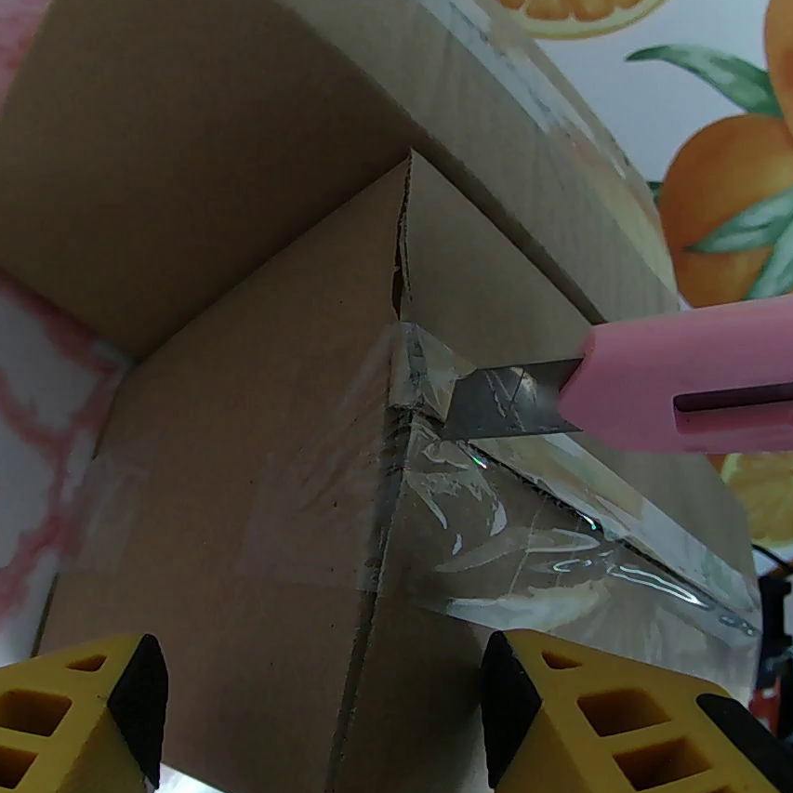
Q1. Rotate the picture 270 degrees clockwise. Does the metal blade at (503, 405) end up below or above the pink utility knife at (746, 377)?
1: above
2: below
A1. 2: below

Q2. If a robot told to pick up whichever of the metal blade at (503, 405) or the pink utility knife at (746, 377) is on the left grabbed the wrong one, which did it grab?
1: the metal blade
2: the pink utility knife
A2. 2: the pink utility knife

